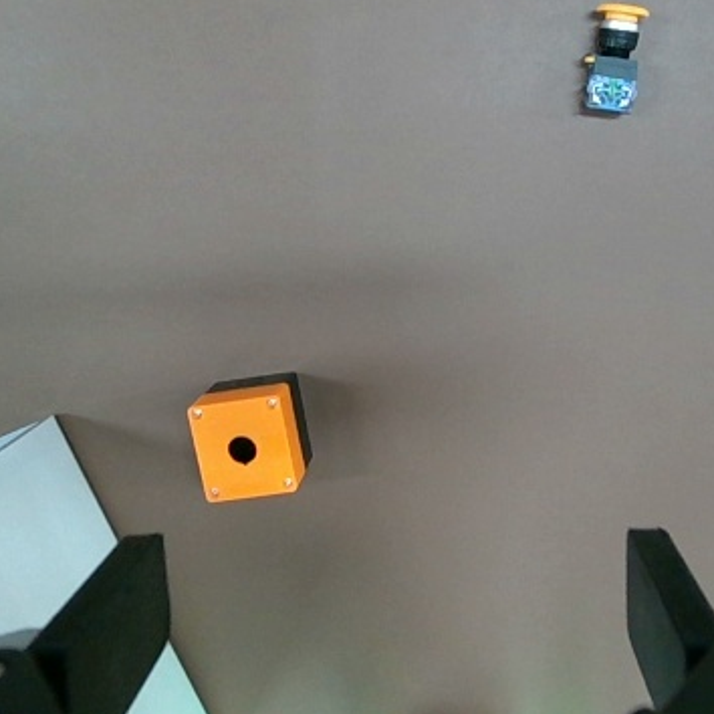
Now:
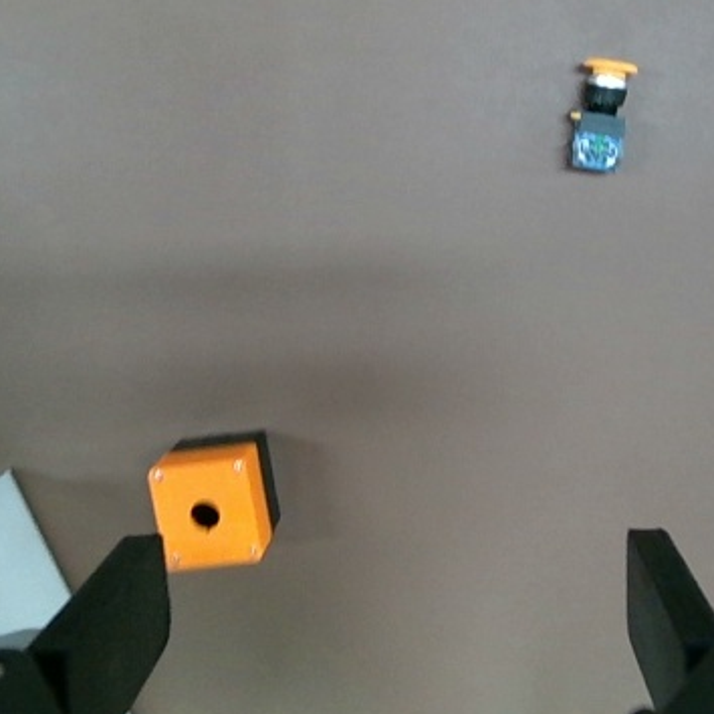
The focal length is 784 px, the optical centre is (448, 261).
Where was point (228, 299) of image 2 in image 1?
[258, 246]
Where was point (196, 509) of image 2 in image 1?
[233, 445]
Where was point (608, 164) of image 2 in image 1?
[621, 106]
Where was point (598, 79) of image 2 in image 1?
[610, 24]
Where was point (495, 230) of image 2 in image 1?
[513, 174]
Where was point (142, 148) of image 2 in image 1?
[173, 101]
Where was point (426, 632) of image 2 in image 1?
[453, 564]
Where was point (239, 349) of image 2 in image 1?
[269, 294]
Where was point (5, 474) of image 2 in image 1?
[48, 419]
